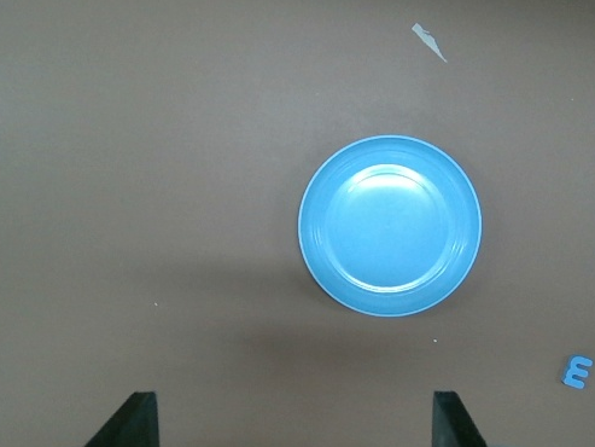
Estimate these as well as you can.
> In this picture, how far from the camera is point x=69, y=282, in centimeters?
approx. 55.8 centimeters
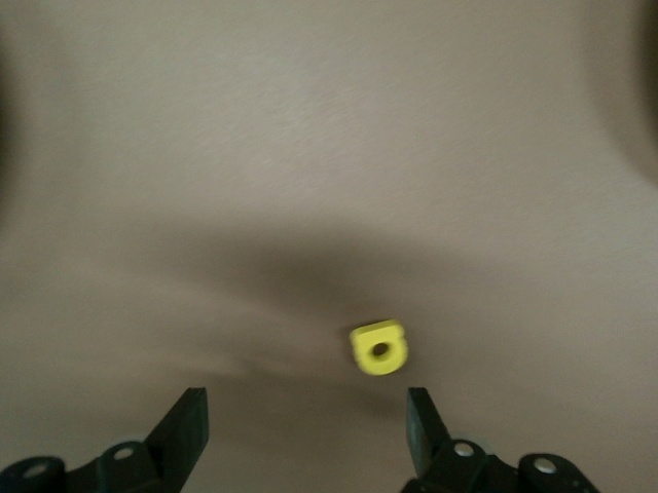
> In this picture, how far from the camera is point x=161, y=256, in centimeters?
approx. 19.2 centimeters
